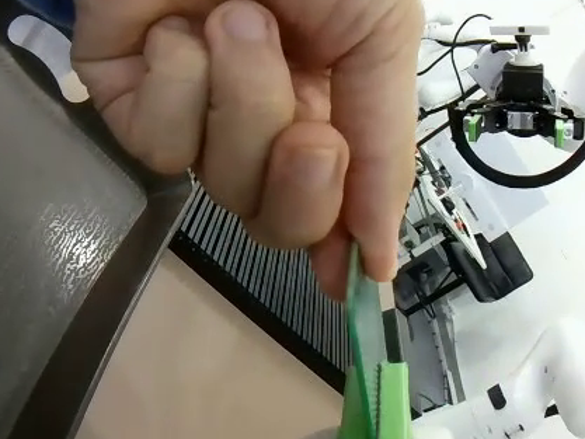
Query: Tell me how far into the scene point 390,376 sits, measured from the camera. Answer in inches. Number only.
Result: 5.2
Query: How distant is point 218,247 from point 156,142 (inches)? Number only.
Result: 13.7
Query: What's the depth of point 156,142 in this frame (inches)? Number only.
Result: 5.2
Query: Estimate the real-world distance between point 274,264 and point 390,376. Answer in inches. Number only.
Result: 16.3
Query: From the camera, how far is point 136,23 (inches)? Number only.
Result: 4.8
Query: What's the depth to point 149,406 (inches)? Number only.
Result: 12.9
